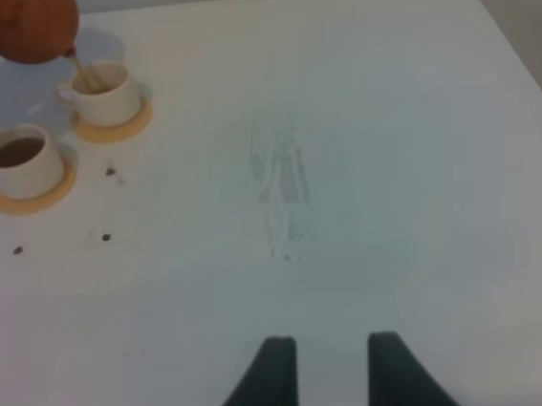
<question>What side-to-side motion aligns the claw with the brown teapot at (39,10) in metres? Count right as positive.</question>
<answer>-0.194</answer>
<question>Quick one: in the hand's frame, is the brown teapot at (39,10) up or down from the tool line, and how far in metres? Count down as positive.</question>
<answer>-0.050</answer>
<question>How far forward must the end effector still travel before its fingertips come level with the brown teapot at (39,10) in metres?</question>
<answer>0.346</answer>
